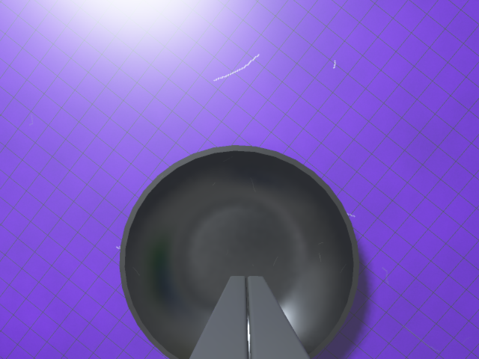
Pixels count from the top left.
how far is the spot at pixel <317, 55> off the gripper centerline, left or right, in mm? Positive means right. 43
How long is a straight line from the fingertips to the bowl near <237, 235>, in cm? 7.5
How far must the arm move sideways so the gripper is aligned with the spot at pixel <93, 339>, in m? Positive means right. -0.094
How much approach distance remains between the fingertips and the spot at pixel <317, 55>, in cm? 9.6
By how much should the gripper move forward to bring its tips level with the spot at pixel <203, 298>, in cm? 6.8
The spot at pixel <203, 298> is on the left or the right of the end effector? left
